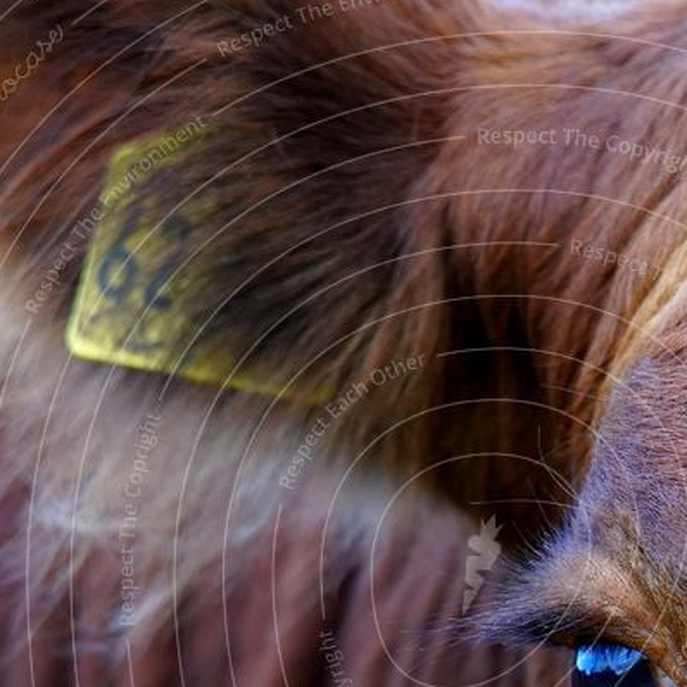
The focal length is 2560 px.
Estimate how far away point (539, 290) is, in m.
0.58
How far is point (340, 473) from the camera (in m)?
0.61
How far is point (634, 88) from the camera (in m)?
0.57
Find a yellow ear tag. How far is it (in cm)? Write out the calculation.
Location: (147, 277)
Endpoints: (123, 145), (168, 373)
Size in the image = √((168 − 123)² + (373 − 145)²) = 232 px
Physical size ≈ 5.2 cm
Depth = focal length × physical size / size in the image = 2560 × 5.2 / 232 = 57.4 cm
